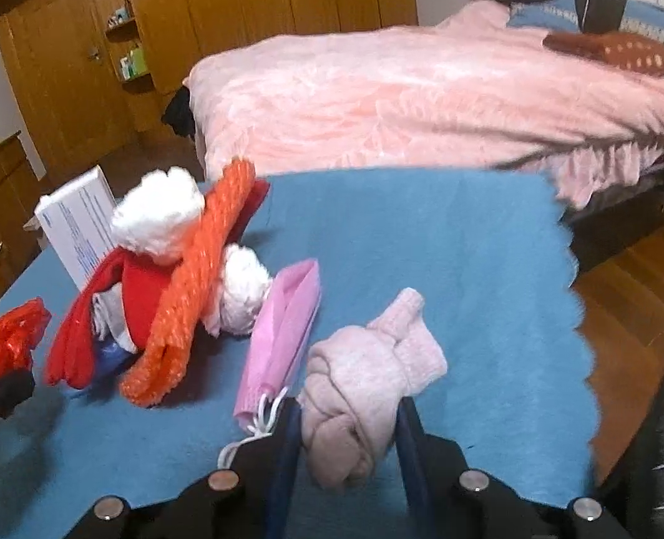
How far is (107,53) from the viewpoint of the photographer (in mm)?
2469

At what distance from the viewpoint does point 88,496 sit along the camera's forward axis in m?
0.153

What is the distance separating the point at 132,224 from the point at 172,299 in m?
0.056

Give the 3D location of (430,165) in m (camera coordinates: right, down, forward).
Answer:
(0.144, -0.158, 0.545)

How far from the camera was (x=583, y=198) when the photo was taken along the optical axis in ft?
2.328

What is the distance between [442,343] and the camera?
20.2cm

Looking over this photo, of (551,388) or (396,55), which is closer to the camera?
(551,388)

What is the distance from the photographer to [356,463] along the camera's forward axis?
10.0 centimetres

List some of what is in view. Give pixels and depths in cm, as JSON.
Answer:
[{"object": "knotted pink sock", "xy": [364, 388], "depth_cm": 10.9}, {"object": "bed", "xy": [440, 82], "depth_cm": 61.7}, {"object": "table", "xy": [471, 256], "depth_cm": 25.5}, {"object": "pink mask", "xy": [283, 332], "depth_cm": 18.6}]

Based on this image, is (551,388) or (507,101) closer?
(551,388)

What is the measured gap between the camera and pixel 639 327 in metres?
0.729

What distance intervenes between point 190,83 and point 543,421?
5.438ft

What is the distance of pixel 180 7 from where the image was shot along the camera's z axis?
2.209 metres

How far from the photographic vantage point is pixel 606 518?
0.166 ft

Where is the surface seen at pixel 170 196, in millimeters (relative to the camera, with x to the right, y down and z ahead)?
(-84, -40, 187)

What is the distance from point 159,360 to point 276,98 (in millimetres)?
547

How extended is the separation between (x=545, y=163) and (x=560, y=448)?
665 mm

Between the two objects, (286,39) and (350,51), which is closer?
(350,51)
